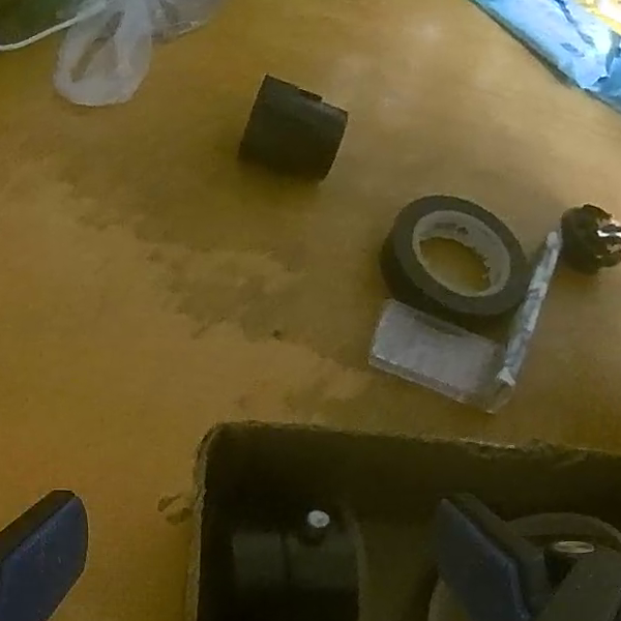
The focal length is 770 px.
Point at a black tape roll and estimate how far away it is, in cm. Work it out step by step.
Location: (433, 218)
Edge pixels: (390, 233), (525, 289)
Size in pixels = √((525 - 390)² + (289 - 233)²) = 146 px
Real size ≈ 7.3 cm
Depth = focal length · real size / size in pixels = 770 · 7.3 / 146 = 38.5 cm
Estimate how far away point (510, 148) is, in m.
0.45
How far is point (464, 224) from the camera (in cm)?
38.6
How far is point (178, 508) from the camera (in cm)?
29.1
